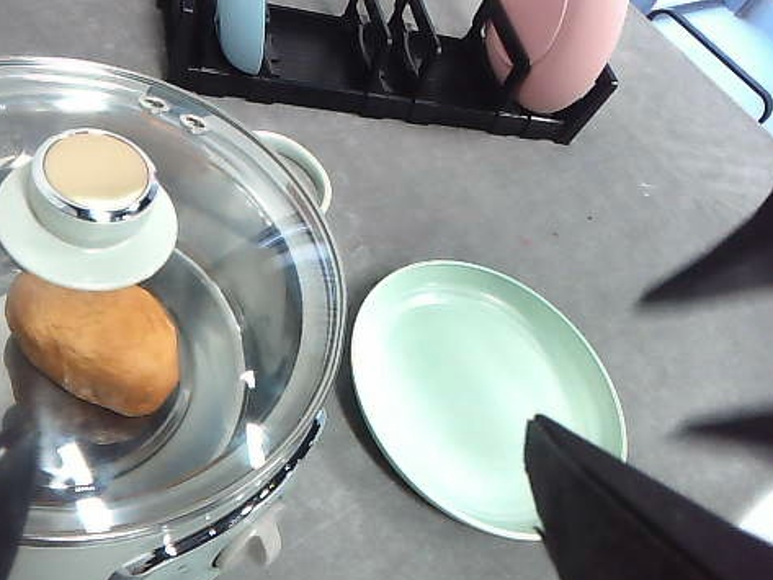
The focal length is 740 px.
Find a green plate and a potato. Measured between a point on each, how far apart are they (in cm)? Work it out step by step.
Green plate: pixel (461, 352), depth ≈ 54.9 cm
Potato: pixel (102, 343), depth ≈ 34.0 cm
Offset across the image ≈ 21.4 cm
Depth offset = 54.9 - 34.0 = 20.9 cm
Distance = sqrt(offset across the image^2 + depth offset^2) = sqrt(21.4^2 + 20.9^2) = 29.9 cm
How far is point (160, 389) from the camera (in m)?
0.36
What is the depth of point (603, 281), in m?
0.65
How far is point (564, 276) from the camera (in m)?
0.64
